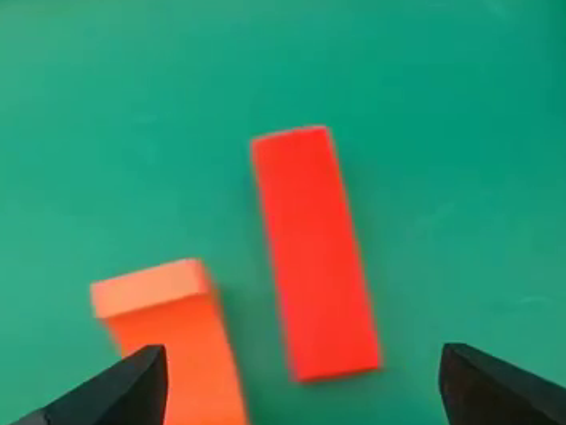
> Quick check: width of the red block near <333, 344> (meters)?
0.026 m.
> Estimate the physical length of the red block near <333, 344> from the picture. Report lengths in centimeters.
7.6 cm.
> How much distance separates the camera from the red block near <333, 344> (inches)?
5.8 in.
